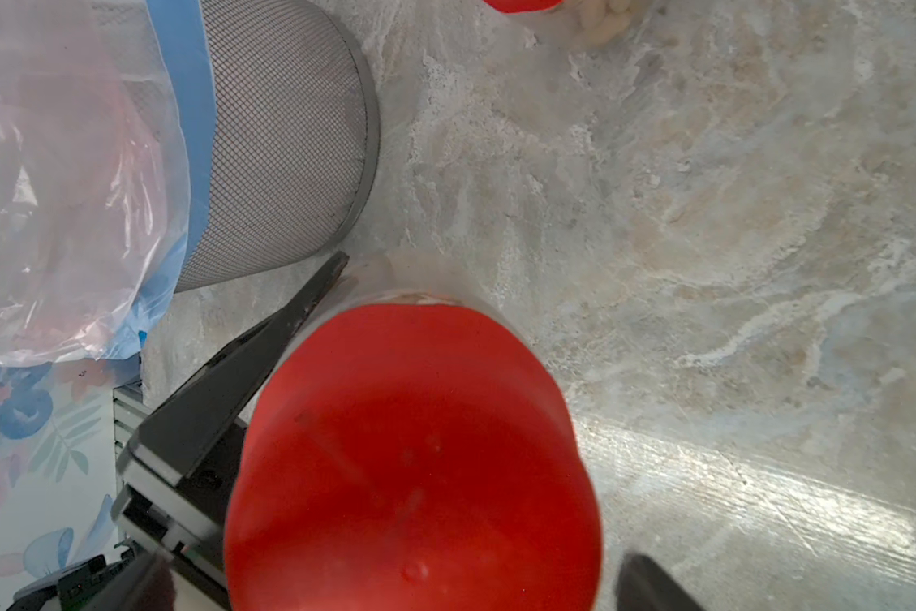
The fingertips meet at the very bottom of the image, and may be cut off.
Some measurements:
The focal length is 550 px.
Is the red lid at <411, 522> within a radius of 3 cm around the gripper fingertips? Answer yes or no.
yes

